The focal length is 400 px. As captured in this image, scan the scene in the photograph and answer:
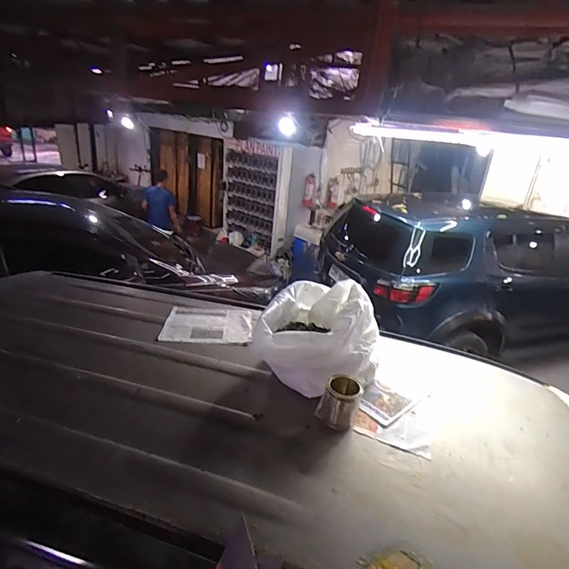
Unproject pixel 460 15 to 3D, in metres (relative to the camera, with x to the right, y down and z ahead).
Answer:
(0.727, -1.114, 1.641)

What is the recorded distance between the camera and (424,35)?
170.1cm

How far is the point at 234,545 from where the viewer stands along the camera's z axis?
1.897ft

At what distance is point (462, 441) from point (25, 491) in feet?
3.750

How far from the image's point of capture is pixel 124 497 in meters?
0.854

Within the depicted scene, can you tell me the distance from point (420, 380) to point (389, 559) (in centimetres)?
67.1

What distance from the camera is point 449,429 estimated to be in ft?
3.759

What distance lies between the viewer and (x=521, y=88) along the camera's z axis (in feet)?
4.845

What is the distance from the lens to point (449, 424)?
1167 mm

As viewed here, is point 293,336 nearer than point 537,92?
Yes

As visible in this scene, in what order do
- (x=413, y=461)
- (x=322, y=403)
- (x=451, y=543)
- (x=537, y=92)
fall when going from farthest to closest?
(x=537, y=92) → (x=322, y=403) → (x=413, y=461) → (x=451, y=543)

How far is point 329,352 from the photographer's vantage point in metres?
1.159

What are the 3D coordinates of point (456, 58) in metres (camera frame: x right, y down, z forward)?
(0.742, -0.976, 1.715)

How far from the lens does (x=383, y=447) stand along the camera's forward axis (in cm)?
104.7

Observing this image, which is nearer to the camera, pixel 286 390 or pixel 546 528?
pixel 546 528

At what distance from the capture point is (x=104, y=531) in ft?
2.752

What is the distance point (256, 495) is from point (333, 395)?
12.49 inches

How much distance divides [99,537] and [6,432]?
1.263 feet

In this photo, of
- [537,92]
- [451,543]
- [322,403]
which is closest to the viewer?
[451,543]

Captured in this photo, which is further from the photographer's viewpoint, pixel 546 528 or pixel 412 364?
pixel 412 364

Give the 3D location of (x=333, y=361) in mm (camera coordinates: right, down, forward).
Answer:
(146, 229, 1167)

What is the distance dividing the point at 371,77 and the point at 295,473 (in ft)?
3.908

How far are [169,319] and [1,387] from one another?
587 mm
